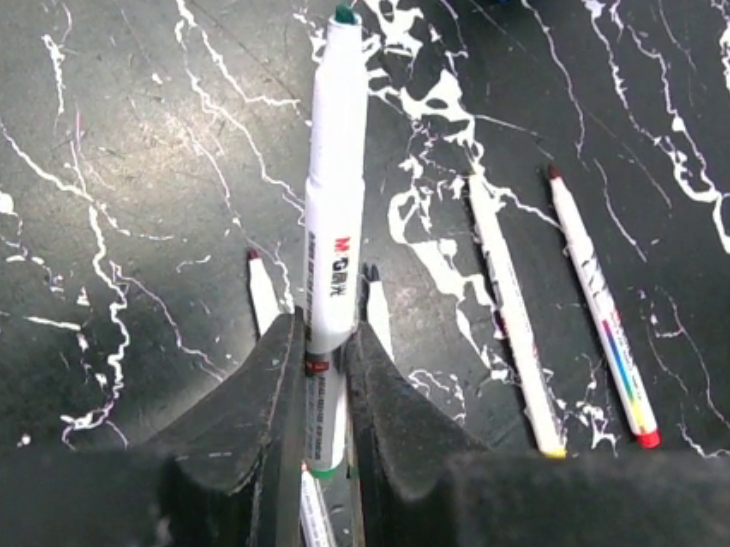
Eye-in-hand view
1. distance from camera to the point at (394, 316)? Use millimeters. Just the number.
273
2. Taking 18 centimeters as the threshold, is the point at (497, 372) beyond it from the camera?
Yes.
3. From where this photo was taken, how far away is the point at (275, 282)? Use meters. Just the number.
0.26
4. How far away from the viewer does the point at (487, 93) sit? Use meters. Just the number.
0.29
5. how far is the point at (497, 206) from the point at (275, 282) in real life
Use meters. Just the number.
0.10
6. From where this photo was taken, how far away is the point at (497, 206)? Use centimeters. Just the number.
29
